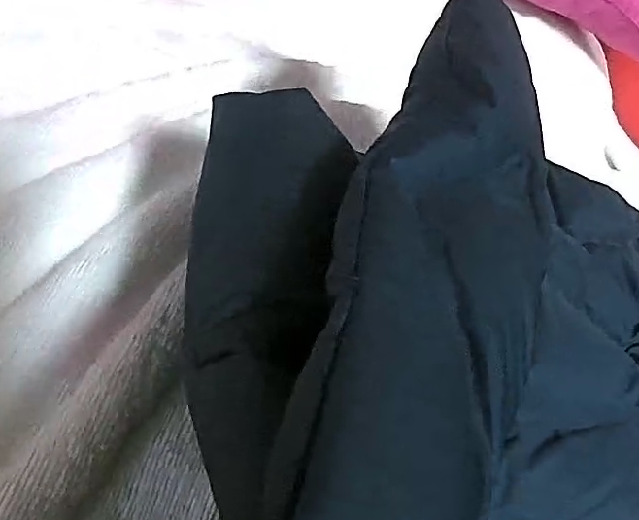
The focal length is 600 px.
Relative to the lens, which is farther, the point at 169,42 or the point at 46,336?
the point at 169,42

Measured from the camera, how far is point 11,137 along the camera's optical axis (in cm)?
19.9

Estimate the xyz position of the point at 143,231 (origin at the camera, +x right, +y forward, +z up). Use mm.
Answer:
(-56, 185, 10)

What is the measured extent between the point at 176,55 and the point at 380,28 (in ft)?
0.545

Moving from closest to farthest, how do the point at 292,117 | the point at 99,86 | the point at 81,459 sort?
the point at 81,459 → the point at 292,117 → the point at 99,86

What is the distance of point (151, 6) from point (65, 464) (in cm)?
25.3

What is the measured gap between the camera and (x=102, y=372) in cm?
14.5

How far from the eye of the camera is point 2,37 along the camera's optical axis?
232 mm

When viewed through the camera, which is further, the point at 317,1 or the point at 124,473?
the point at 317,1

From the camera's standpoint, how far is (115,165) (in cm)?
20.4

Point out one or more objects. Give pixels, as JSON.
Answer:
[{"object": "dark navy padded jacket", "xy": [608, 383]}]

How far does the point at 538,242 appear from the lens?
6.41 inches

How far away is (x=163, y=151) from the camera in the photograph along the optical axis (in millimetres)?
218

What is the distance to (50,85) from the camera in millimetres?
226

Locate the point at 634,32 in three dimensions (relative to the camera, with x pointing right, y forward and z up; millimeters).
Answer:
(238, 399, 192)

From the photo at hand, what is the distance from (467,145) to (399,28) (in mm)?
267

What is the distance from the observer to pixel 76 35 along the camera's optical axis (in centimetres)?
25.3

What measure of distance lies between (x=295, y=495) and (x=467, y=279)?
0.069 metres
